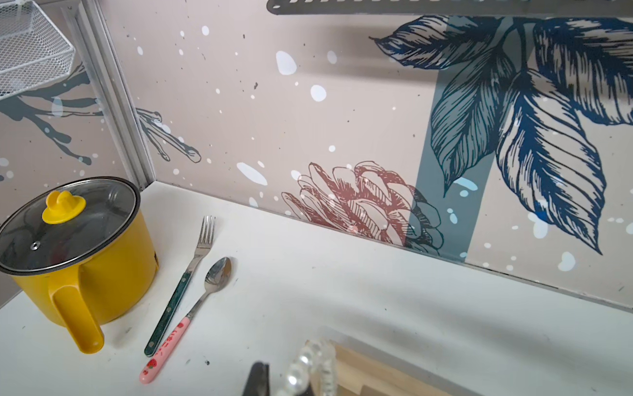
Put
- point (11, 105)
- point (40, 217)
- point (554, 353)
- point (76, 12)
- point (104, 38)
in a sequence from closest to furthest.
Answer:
point (40, 217) → point (554, 353) → point (11, 105) → point (76, 12) → point (104, 38)

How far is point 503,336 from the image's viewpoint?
0.42 meters

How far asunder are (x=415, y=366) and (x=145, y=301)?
35.7 cm

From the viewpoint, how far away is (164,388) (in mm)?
354

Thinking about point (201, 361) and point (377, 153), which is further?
point (377, 153)

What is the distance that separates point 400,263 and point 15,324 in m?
0.55

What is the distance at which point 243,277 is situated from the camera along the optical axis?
473mm

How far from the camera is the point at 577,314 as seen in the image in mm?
445

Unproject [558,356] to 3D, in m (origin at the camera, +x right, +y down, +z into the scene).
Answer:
(0.267, 0.164, 0.403)

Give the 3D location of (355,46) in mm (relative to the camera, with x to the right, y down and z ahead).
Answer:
(47, -181, 422)

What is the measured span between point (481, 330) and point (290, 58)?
40.7 centimetres

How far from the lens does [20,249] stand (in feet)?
1.09

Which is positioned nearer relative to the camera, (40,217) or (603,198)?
(40,217)

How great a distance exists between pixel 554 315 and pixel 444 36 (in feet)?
1.13

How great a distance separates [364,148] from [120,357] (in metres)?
0.42

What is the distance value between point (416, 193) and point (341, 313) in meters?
0.20

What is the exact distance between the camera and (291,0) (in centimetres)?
27.7

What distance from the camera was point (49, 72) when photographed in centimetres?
39.7

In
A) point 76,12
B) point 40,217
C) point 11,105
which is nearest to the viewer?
point 40,217

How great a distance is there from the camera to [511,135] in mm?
423

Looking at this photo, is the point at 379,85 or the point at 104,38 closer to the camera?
the point at 379,85

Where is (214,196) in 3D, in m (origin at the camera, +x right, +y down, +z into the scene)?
(-0.214, -0.004, 0.655)

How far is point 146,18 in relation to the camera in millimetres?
489
